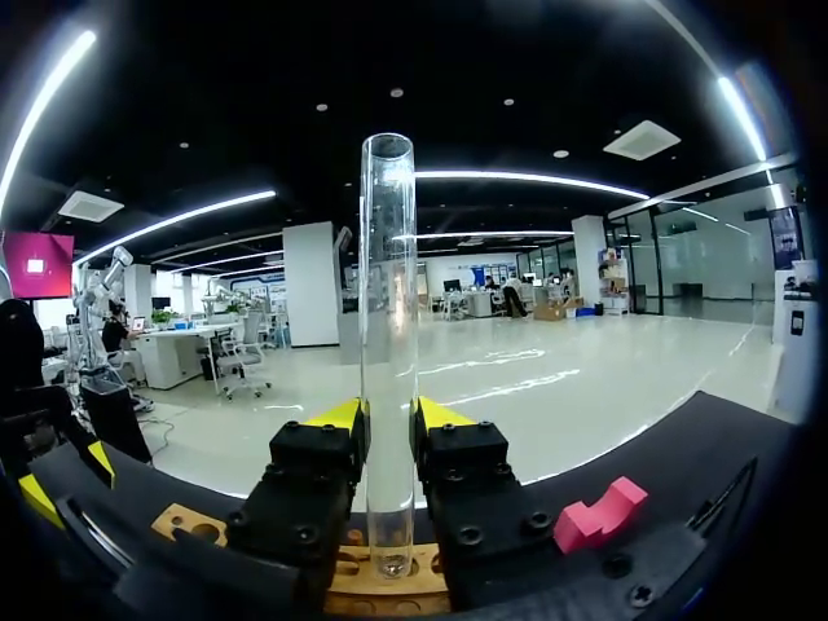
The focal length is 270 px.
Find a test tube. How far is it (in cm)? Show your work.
Location: (386, 197)
Edge pixels: (361, 355), (417, 355)
Span in pixels = 417 - 361 = 56 px
Real span ≈ 2.1 cm
Distance = focal length * real span / span in pixels = 270 * 2.1 / 56 = 10.1 cm
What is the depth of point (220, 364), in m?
2.425
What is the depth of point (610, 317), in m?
4.545
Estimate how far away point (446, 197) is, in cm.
454.1
